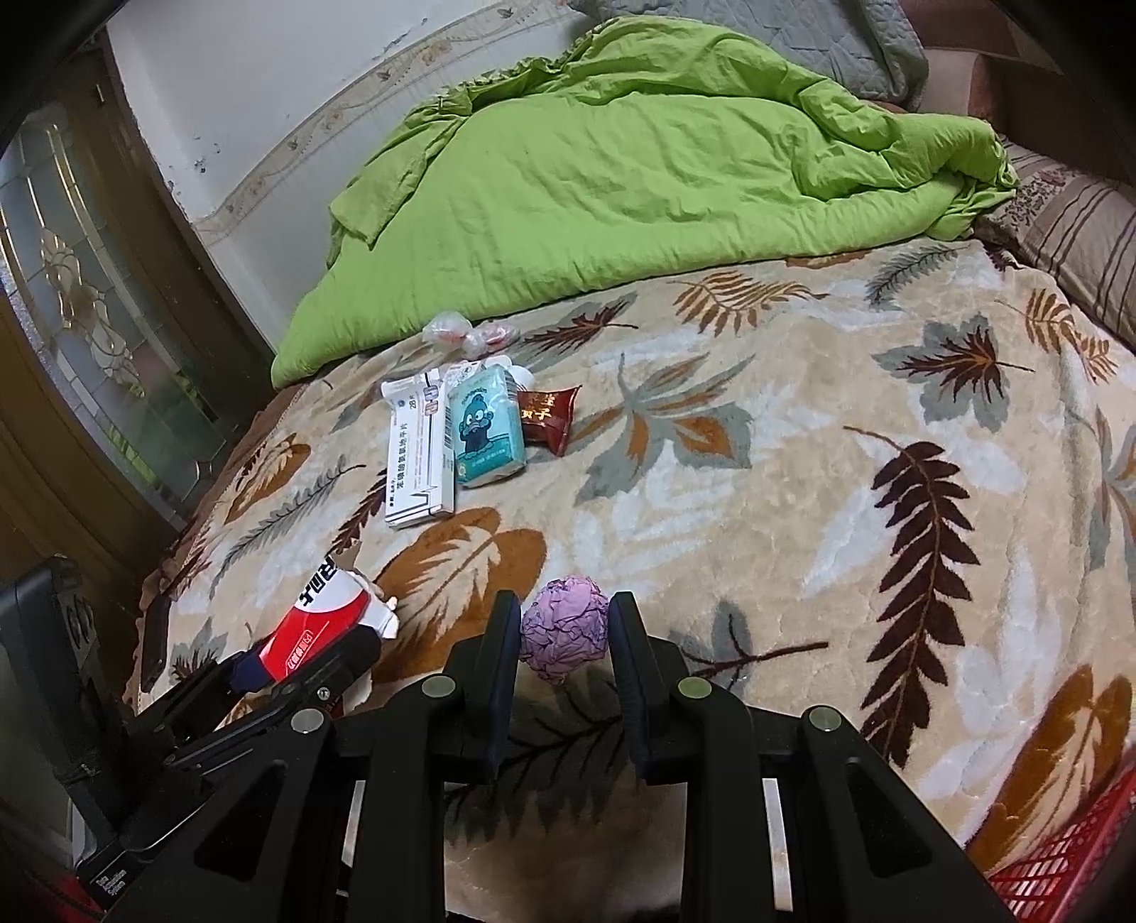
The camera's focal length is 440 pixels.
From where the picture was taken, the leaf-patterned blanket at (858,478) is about 19.2 centimeters away.
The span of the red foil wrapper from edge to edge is 3.4 centimeters.
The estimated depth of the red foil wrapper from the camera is 30.0 centimeters.
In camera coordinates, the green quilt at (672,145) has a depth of 45.2 centimeters.
